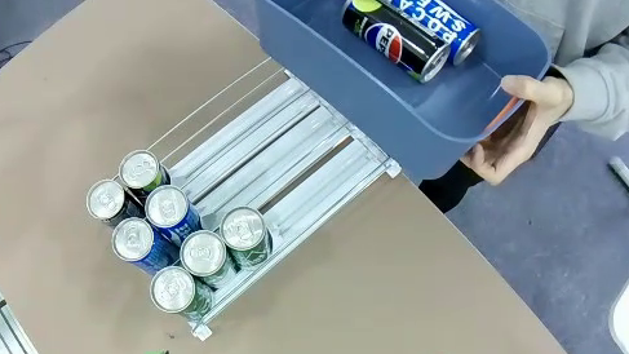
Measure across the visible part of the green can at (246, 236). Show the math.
Actual size ~ 4.6 cm
Endpoints: (229, 246), (266, 227)
Size in pixels = sqrt((266 - 229)**2 + (246 - 227)**2) = 42 px
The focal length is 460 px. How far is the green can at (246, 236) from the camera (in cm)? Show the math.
Depth = focal length * actual size / size in pixels = 460 * 4.6 / 42 = 50.4 cm
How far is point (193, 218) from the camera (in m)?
0.57
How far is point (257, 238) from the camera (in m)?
0.51
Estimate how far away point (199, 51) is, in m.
0.74
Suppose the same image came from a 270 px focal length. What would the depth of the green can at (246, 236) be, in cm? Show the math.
Depth = focal length * actual size / size in pixels = 270 * 4.6 / 42 = 29.6 cm
